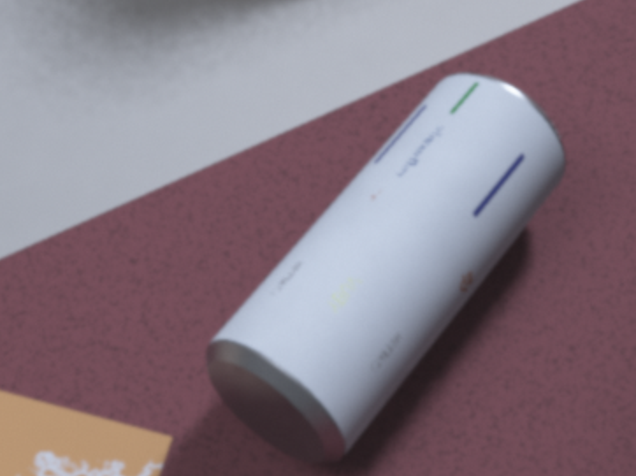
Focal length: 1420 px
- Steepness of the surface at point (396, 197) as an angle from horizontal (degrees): 11
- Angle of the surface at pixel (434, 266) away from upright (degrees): 50
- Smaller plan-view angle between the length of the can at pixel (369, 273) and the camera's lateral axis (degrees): 53
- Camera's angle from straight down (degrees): 31
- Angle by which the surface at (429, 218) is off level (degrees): 17
